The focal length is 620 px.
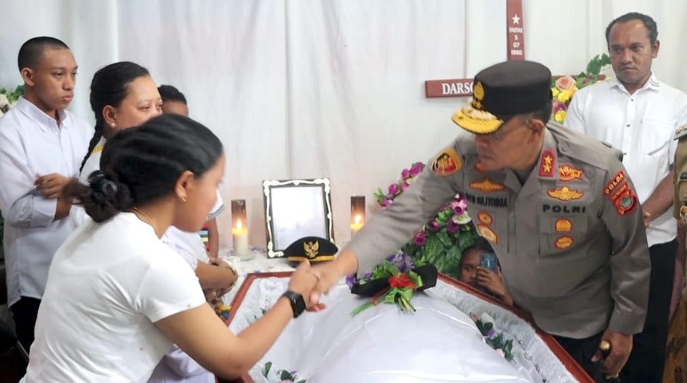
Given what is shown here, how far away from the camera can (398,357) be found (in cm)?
167

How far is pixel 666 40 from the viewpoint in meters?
3.60

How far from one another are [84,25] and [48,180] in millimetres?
1294

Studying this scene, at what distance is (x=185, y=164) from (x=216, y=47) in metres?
2.31

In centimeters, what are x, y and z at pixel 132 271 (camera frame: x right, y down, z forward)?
(-39, 15, 115)

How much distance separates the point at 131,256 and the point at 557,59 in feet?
10.1

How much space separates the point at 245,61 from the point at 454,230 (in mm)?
1454

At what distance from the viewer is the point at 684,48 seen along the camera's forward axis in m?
3.60

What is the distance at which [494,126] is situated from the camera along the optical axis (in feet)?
5.43

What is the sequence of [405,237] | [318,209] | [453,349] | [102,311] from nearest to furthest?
1. [102,311]
2. [453,349]
3. [405,237]
4. [318,209]

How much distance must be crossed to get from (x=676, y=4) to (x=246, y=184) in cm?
268

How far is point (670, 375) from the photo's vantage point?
6.68 ft

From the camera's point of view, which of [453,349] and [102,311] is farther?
[453,349]

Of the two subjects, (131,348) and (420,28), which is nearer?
(131,348)

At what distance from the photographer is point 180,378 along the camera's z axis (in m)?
1.74

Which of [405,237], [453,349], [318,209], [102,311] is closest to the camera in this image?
[102,311]

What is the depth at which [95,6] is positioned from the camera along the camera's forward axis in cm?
323

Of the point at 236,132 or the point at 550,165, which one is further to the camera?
the point at 236,132

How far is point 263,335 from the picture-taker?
132cm

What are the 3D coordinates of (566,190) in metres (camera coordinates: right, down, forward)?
(0.64, 0.00, 1.77)

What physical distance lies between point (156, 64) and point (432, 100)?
153 cm

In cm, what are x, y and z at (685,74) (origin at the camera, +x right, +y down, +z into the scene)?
(201, -69, 362)

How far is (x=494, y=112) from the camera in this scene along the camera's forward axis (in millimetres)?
1681
